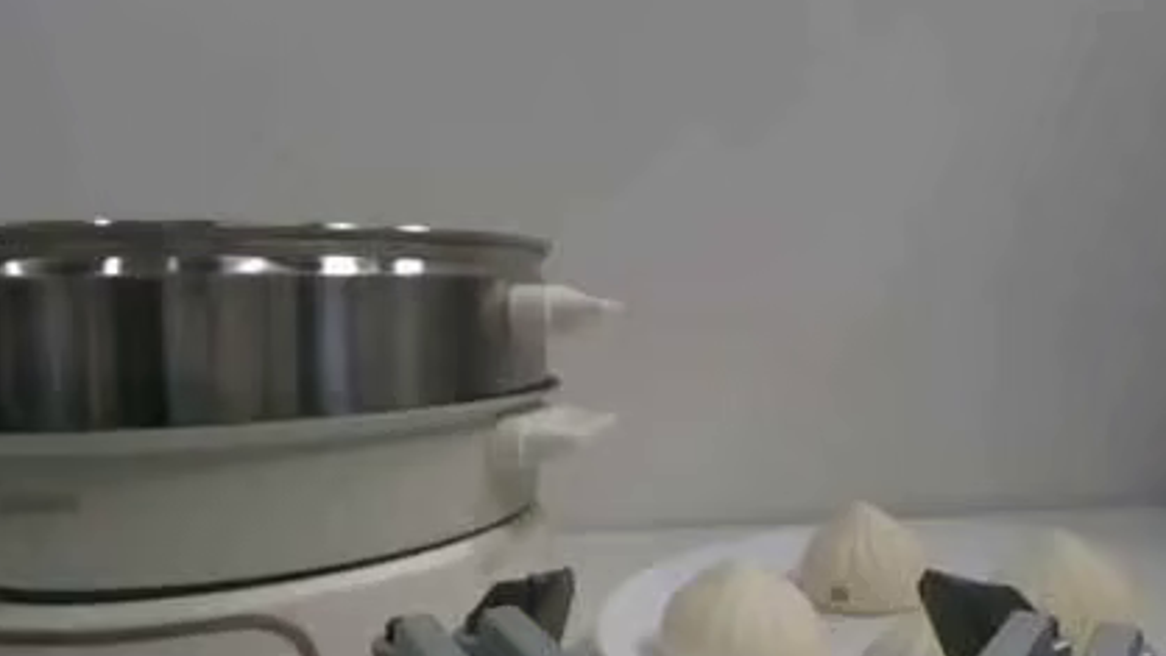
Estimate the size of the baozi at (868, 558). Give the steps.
Physical span ≈ 7.6 cm
Opposite edges: (801, 558), (924, 558)
Span in pixels = 924 − 801 = 123 px
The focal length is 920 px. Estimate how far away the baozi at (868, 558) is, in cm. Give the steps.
Distance = focal length × physical span / span in pixels = 920 × 7.6 / 123 = 56.8 cm
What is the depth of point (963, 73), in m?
0.685
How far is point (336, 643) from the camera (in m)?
0.343
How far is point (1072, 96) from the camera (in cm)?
68.9
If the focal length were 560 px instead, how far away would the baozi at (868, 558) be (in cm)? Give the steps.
Distance = focal length × physical span / span in pixels = 560 × 7.6 / 123 = 34.6 cm
